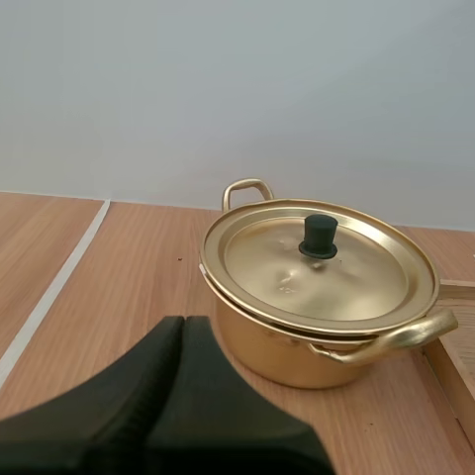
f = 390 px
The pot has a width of 152 millimeters.
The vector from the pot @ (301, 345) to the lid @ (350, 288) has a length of 53 millimeters.
